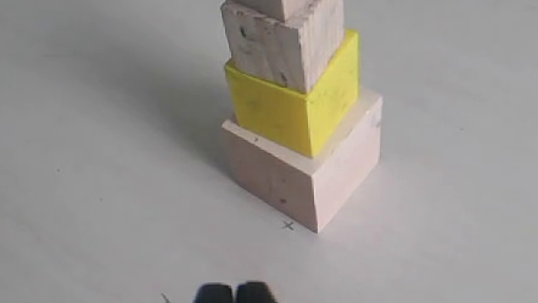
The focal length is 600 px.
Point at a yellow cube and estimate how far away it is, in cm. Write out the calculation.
Location: (297, 121)
Endpoints: (236, 118), (358, 85)
Apparent size = sqrt((358 - 236)^2 + (118 - 85)^2) = 126 px
Physical size ≈ 8.4 cm
Depth = focal length * physical size / apparent size = 600 * 8.4 / 126 = 40.0 cm
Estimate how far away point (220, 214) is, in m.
0.48
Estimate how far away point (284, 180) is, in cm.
42.2
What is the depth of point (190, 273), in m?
0.45
